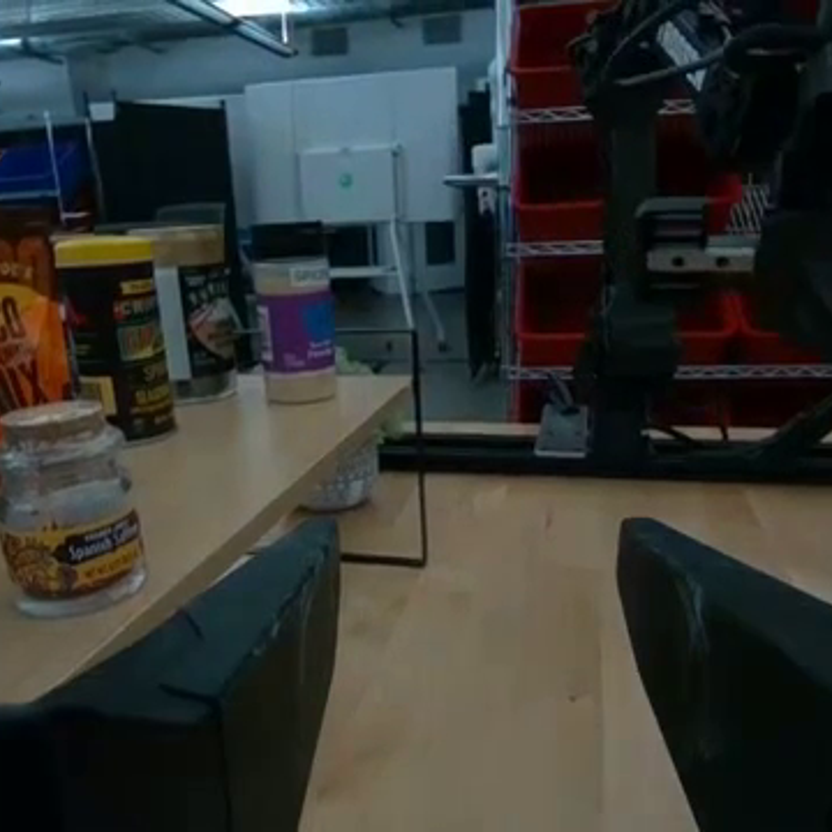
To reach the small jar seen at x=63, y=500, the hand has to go left.
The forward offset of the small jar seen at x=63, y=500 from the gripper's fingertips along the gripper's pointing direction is 9.7 cm.
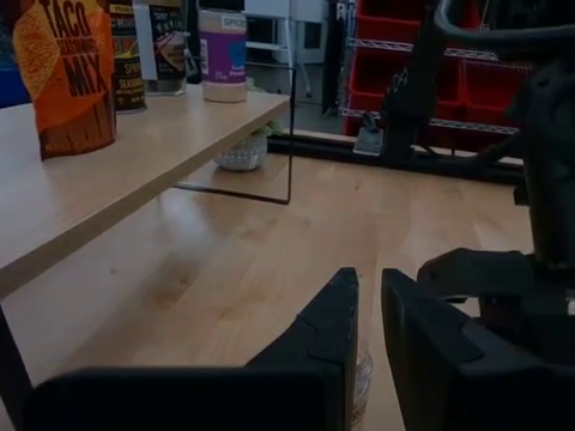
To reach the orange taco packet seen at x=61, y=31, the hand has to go left.
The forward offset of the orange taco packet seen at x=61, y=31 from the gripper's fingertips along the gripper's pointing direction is 15.1 cm.
